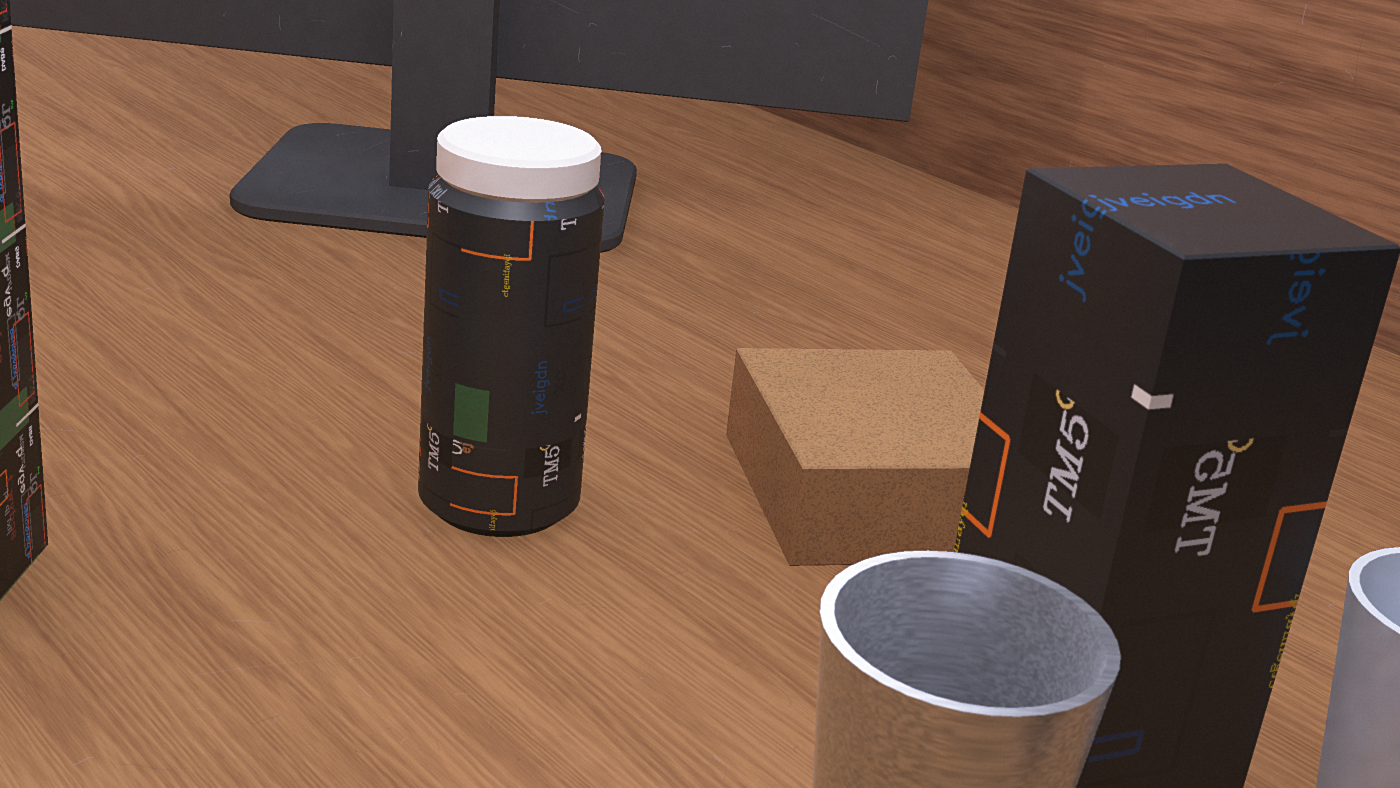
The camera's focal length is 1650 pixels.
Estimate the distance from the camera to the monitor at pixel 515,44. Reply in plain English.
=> Roughly 94.2 centimetres from the viewpoint.
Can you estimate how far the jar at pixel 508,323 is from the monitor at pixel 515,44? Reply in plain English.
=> About 40.5 centimetres, straight-line.
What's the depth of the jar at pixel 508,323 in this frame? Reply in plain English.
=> The depth is 57.8 centimetres.
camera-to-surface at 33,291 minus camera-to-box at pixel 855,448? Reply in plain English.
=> Around 16.3 centimetres deeper.
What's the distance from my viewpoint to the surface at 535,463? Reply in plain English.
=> Depth: 60.5 centimetres.
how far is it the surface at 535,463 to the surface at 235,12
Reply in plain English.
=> 46.0 centimetres
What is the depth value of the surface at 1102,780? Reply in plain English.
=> Roughly 45.7 centimetres from the viewpoint.
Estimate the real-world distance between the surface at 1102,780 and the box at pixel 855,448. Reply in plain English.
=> That's roughly 19.5 centimetres.
